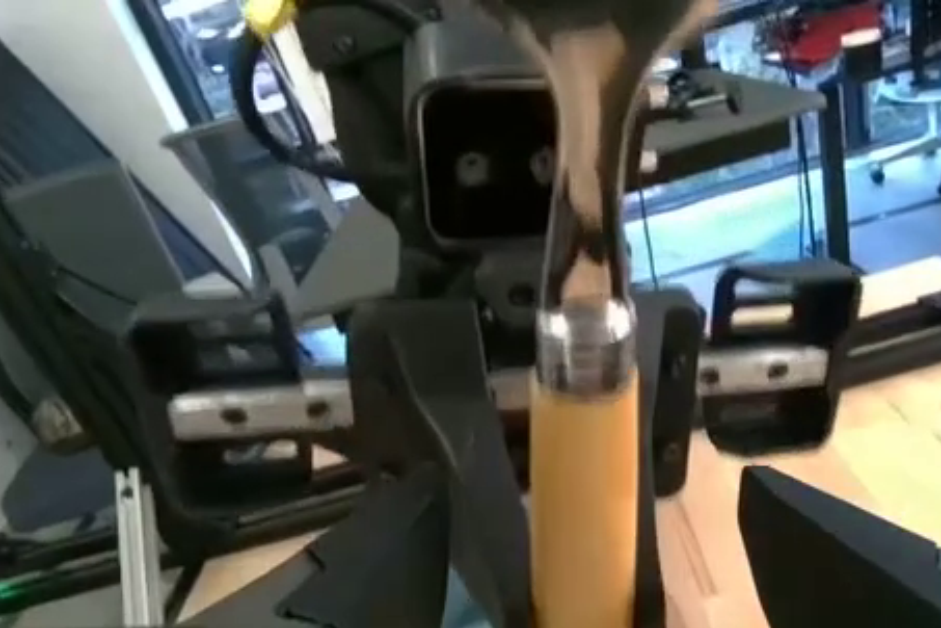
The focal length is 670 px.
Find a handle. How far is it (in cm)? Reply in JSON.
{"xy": [584, 427], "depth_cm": 8.9}
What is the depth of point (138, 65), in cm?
286.3
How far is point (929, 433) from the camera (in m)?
0.492
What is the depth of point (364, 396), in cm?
15.5
